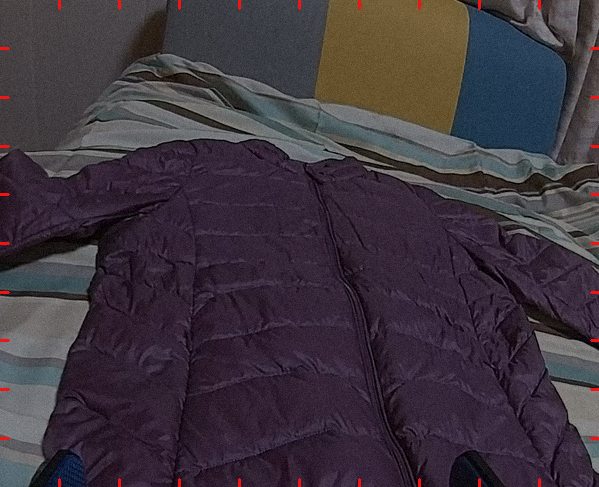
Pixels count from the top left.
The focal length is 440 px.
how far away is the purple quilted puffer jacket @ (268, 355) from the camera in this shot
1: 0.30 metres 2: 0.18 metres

1

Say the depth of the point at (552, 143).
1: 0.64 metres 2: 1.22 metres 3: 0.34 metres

2

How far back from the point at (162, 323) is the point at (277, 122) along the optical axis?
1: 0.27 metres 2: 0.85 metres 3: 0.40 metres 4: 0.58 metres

4

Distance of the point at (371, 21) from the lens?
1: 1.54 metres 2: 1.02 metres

2

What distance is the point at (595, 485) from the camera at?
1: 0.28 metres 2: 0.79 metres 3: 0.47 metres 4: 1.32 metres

1

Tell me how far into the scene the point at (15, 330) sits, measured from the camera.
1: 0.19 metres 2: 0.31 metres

2

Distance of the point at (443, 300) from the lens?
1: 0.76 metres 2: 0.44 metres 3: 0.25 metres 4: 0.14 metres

2

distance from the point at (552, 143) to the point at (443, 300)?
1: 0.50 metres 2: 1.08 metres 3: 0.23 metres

2

